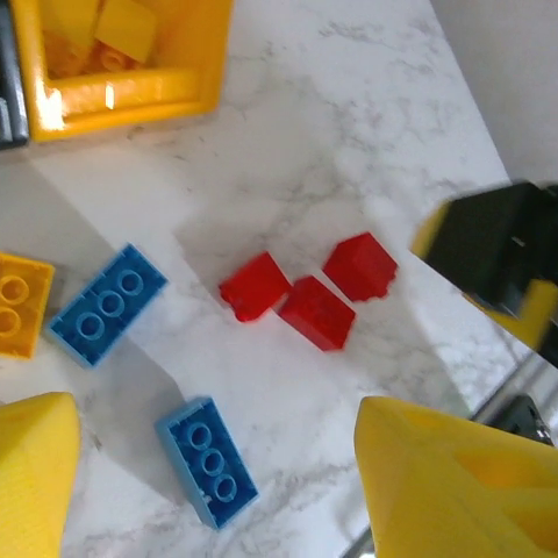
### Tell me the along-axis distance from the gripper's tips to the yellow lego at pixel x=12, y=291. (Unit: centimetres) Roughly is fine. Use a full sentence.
In the pointing direction, the distance still to close between the jaws and the yellow lego at pixel x=12, y=291 is 12 centimetres.

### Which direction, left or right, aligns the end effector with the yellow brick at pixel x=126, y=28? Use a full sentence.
The yellow brick at pixel x=126, y=28 is positioned to the gripper's left.

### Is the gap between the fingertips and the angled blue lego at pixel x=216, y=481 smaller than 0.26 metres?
Yes

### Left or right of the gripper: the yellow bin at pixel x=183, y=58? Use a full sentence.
From the hand's current position, the yellow bin at pixel x=183, y=58 is to the left.

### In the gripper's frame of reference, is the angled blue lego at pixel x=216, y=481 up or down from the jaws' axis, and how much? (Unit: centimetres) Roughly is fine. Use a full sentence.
For the arm to point straight at the angled blue lego at pixel x=216, y=481, its up/down shift in the gripper's frame is 14 centimetres down.

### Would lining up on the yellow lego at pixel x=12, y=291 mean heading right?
No

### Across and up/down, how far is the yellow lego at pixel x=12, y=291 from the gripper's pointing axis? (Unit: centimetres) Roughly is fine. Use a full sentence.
In the tool frame, pointing the fingers straight at the yellow lego at pixel x=12, y=291 calls for a shift of 10 centimetres left and 4 centimetres down.

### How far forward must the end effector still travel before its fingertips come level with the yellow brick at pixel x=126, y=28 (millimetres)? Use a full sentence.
The axial distance from the jaws to the yellow brick at pixel x=126, y=28 is 232 millimetres.

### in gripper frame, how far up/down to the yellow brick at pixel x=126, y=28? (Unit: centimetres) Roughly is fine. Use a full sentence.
In the gripper's frame, the vertical correction needed to align with the yellow brick at pixel x=126, y=28 is 7 centimetres up.

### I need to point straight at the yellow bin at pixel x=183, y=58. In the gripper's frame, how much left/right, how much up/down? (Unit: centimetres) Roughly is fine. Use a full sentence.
The sideways and vertical offset from the gripper's axis to the yellow bin at pixel x=183, y=58 is 2 centimetres left and 5 centimetres up.

